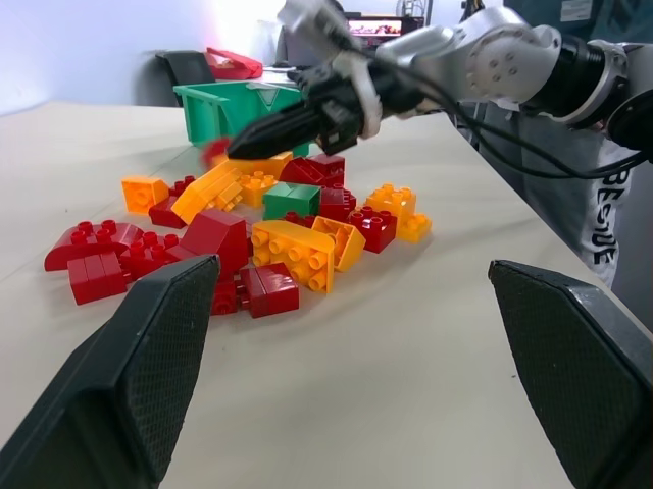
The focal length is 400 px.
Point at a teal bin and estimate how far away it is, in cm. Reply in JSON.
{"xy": [218, 109], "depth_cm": 45.1}
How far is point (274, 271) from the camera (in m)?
0.250
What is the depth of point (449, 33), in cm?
29.3
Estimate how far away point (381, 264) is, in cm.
29.7
